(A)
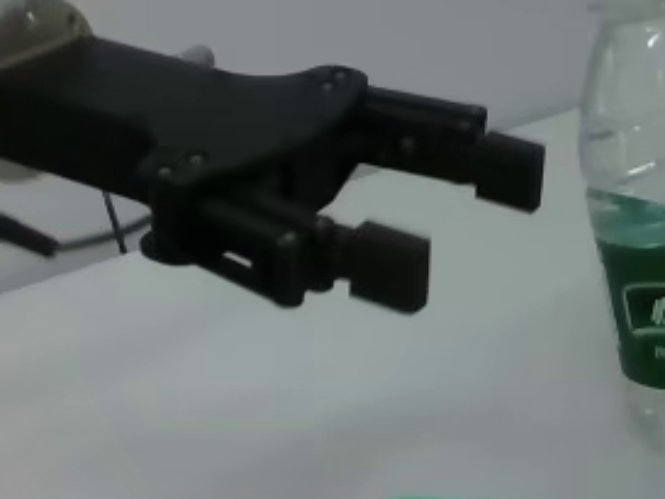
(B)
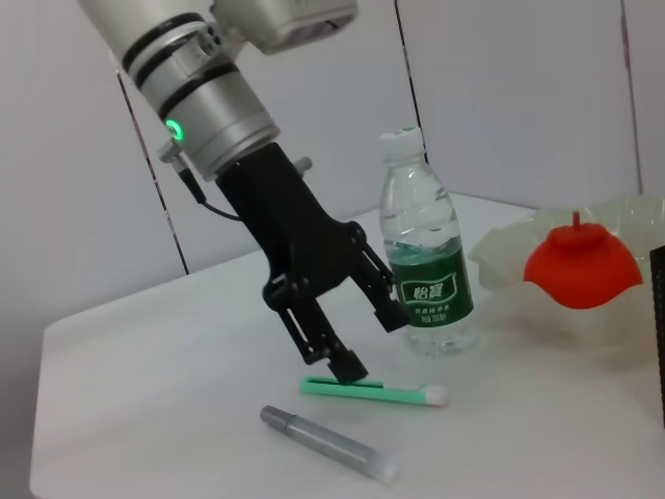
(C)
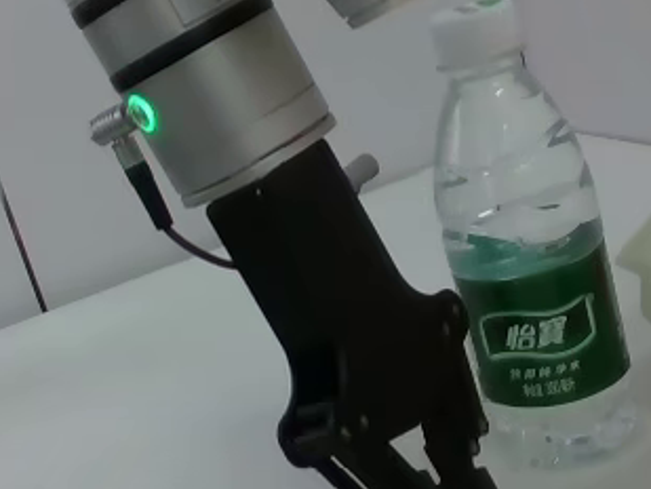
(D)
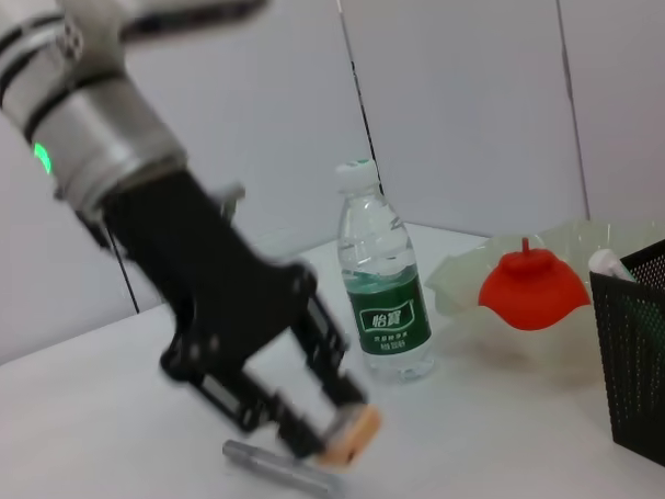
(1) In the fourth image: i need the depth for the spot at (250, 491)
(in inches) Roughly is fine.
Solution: 18 inches.
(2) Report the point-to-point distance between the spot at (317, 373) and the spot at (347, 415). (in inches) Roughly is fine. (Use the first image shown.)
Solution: 2 inches.
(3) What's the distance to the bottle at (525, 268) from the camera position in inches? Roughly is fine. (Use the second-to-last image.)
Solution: 18 inches.
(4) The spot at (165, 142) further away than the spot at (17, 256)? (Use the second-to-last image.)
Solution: Nope.
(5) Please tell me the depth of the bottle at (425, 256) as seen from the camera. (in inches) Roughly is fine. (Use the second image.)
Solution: 18 inches.
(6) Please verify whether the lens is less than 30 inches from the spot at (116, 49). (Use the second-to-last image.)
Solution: Yep.
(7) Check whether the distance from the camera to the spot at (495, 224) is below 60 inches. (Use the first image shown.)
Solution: Yep.
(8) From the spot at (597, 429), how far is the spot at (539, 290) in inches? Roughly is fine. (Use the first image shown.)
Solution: 6 inches.
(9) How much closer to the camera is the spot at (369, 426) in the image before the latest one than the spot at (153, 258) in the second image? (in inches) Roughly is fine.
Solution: 19 inches.
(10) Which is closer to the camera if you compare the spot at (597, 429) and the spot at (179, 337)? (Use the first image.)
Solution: The spot at (597, 429).
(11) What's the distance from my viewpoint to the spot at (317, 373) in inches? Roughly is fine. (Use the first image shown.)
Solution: 26 inches.
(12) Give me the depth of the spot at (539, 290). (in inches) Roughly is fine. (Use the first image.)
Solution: 27 inches.
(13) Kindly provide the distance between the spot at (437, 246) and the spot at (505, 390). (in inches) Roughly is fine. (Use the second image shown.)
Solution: 4 inches.
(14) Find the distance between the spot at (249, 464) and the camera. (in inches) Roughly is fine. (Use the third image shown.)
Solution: 23 inches.
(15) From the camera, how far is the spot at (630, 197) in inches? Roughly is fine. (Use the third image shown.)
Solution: 31 inches.
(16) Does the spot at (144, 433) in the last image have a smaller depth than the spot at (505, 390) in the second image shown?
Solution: Nope.
